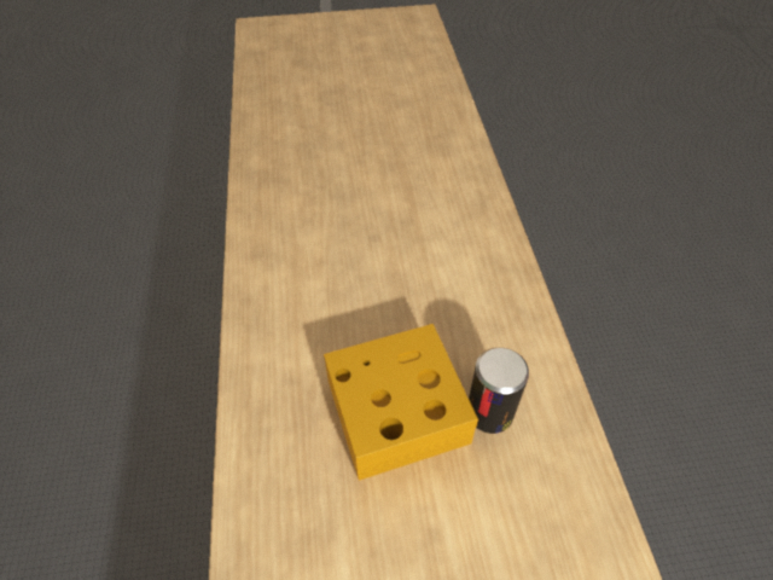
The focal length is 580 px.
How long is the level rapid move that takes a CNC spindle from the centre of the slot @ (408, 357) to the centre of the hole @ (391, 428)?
10.7 centimetres

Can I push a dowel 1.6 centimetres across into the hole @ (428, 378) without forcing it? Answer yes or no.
yes

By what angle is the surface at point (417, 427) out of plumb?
90°

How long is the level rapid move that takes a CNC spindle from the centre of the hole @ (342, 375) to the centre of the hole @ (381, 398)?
6.1 centimetres

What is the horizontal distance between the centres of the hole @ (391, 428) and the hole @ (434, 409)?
6.1 centimetres

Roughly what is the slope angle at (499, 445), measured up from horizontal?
0°

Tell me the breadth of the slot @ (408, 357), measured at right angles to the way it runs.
1.5 centimetres

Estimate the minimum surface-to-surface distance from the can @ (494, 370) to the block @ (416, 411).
0.9 centimetres

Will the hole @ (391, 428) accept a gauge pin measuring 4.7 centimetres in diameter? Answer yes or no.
no

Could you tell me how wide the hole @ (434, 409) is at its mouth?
2.9 centimetres

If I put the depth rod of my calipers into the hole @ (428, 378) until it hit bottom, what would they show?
1.0 centimetres

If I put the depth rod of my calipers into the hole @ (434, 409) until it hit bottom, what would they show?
1.8 centimetres

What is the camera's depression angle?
52°

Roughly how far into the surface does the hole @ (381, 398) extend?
1.3 centimetres

